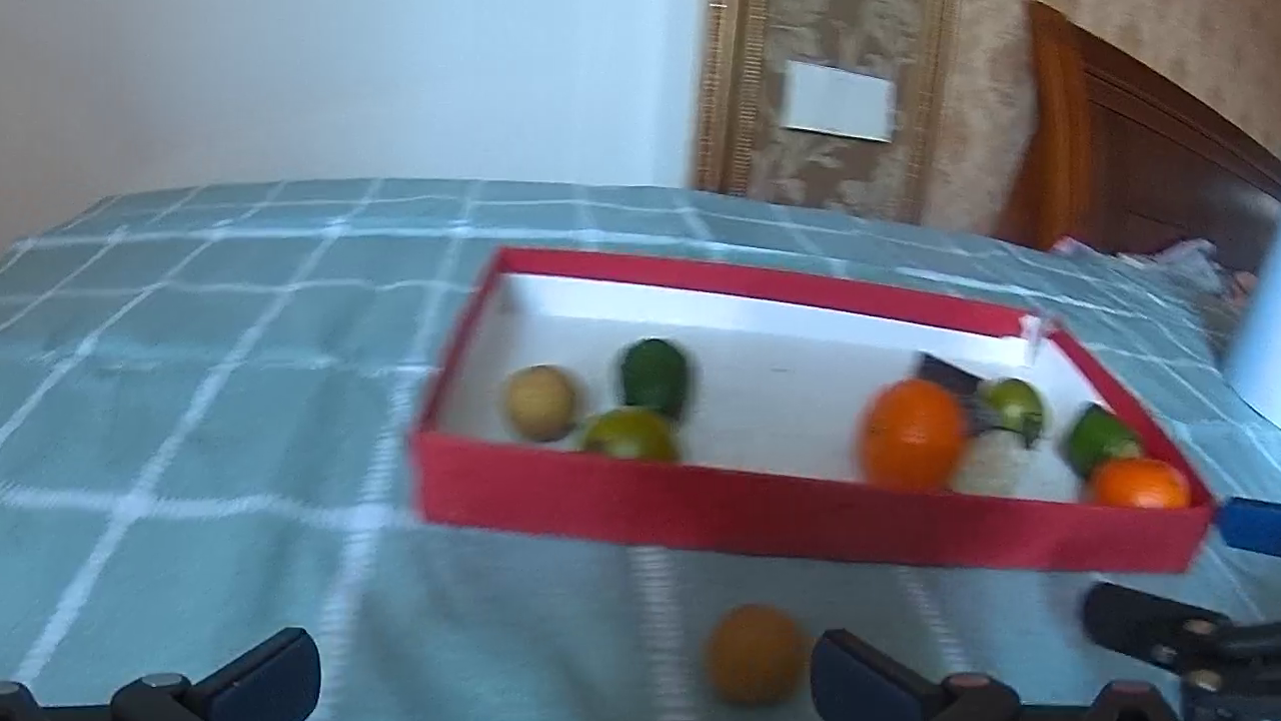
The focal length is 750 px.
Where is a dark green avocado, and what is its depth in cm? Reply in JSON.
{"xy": [655, 377], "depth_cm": 27.6}
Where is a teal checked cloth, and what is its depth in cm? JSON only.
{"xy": [137, 422], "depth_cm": 27.3}
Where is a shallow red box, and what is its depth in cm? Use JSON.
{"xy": [788, 527], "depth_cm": 22.2}
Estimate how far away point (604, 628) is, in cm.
20.3
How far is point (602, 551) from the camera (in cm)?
23.0
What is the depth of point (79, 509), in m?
0.22
